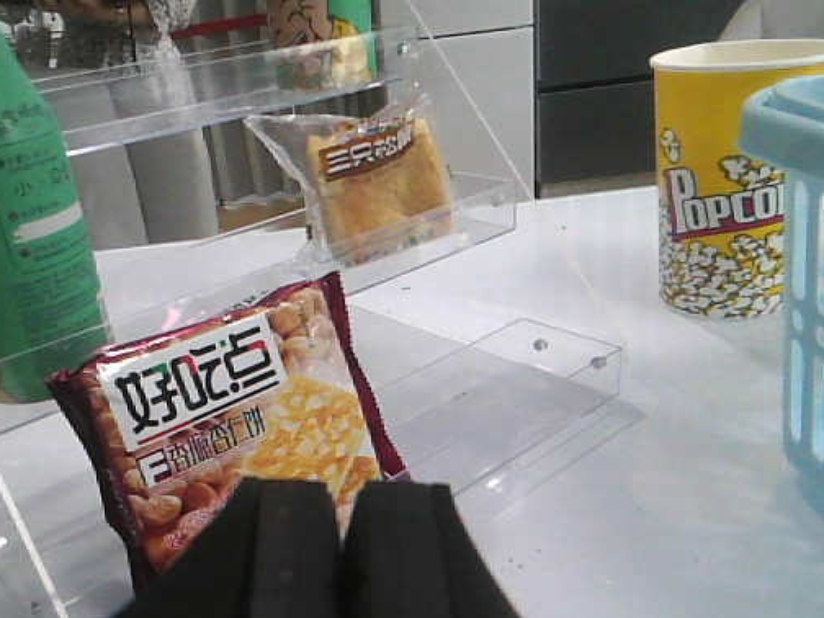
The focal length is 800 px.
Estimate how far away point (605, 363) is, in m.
0.53
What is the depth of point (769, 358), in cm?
52.0
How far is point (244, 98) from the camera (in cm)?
45.3
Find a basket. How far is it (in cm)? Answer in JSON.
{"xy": [808, 121], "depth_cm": 29.8}
